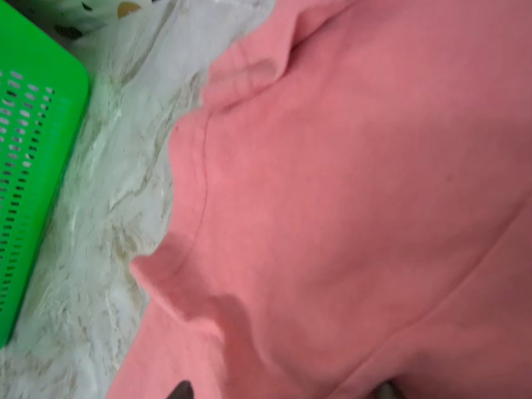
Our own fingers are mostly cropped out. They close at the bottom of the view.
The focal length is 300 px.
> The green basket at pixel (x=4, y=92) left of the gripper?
yes
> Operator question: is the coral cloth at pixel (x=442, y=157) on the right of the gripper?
yes
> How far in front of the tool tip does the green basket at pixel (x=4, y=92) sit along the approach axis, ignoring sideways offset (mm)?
196 mm
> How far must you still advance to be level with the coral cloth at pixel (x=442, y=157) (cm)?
3.5 cm
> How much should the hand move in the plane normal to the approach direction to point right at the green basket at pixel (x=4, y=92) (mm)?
left by 221 mm; up by 72 mm
